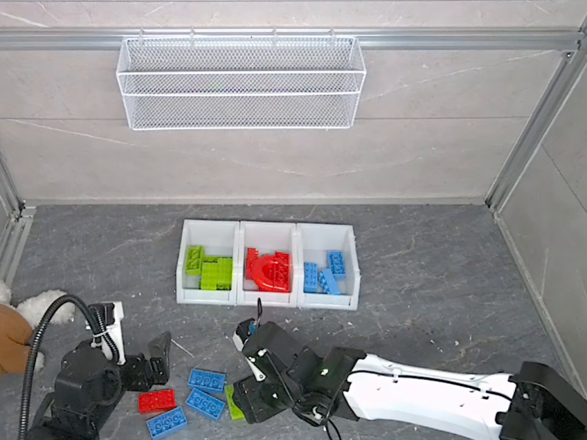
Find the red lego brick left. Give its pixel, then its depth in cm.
(149, 401), 89.3 cm
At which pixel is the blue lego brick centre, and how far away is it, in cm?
(201, 402), 89.2 cm
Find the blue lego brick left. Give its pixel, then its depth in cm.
(160, 427), 87.2 cm
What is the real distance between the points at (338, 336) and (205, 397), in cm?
29.3
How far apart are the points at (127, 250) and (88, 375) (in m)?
0.545
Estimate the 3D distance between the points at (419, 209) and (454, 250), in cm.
14.1
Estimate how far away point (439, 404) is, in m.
0.513
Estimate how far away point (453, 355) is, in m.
0.983
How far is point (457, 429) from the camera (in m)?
0.518
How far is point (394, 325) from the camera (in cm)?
101.8
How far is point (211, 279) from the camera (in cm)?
105.3
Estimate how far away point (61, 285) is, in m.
1.080
